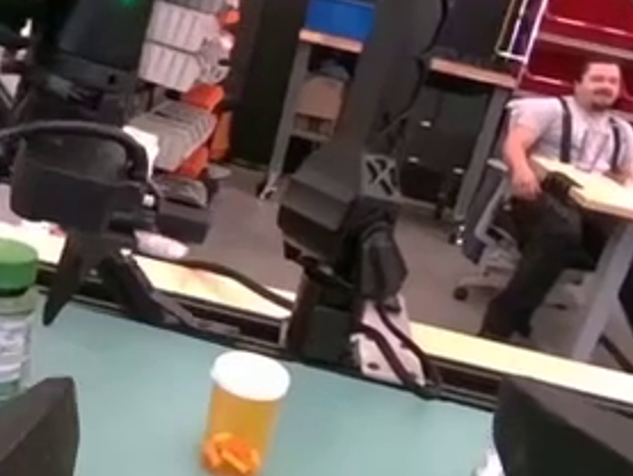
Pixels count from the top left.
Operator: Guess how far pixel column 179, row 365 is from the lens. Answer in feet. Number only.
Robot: 1.8
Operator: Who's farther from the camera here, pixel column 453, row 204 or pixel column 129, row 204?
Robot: pixel column 453, row 204
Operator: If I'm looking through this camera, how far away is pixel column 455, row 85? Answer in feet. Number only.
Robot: 12.6
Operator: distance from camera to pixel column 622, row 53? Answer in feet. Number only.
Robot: 13.2
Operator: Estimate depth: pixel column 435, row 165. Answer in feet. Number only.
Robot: 13.0
